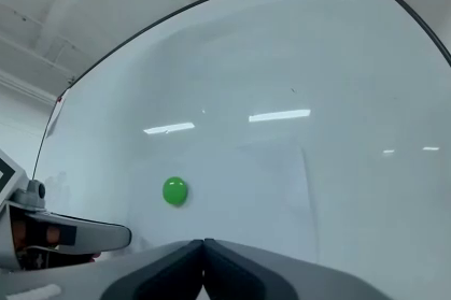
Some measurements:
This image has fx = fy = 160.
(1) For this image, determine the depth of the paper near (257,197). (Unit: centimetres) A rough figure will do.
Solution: 14 centimetres
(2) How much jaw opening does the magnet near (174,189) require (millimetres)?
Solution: 29 millimetres
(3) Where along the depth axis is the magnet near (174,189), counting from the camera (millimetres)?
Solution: 169 millimetres
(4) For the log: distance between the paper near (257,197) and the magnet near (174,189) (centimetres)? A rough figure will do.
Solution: 8 centimetres
